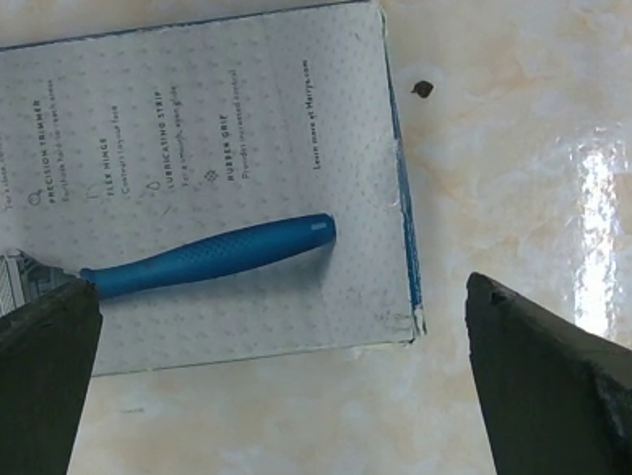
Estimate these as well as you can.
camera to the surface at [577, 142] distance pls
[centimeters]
24.0 cm or so.
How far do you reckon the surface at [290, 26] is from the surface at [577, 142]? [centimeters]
Just about 11.7 cm.
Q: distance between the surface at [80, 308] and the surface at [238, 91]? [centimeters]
Somewhere around 9.4 cm.
